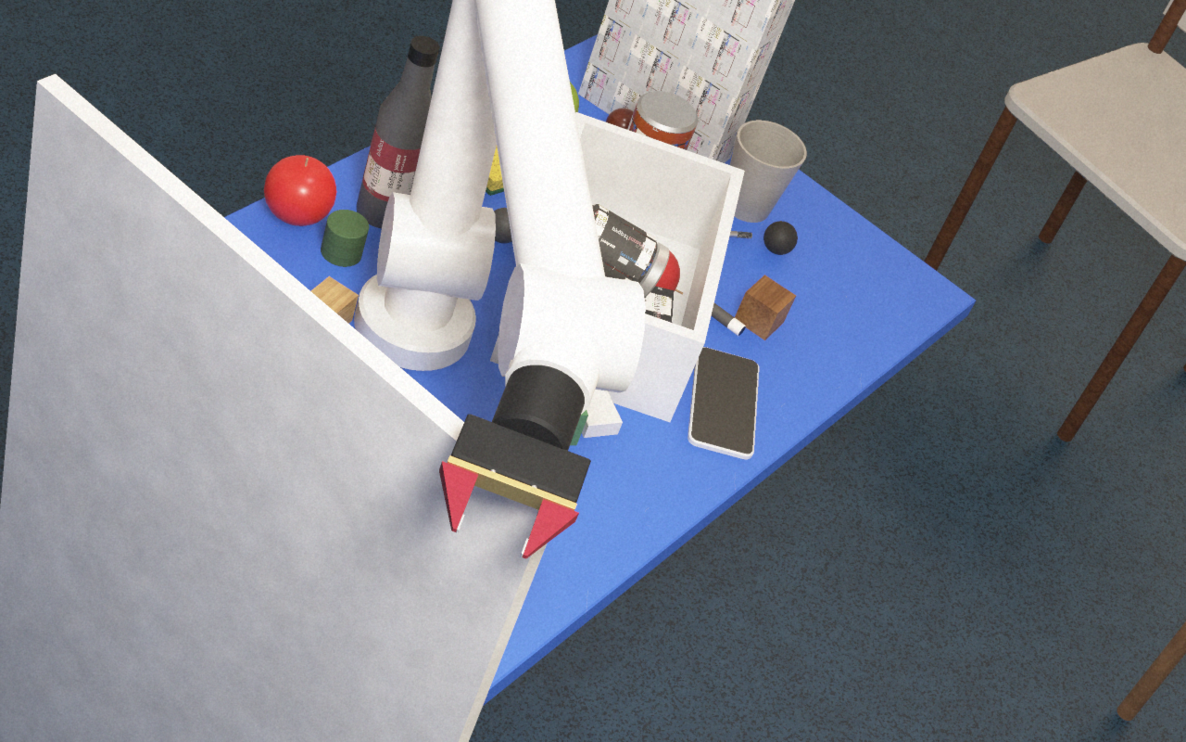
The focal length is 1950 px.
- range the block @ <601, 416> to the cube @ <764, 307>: 0.9 feet
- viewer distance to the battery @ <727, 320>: 7.1 feet
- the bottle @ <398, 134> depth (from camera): 6.7 feet
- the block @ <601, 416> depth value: 6.6 feet
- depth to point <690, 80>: 7.5 feet
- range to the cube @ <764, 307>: 7.1 feet
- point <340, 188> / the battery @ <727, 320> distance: 1.5 feet
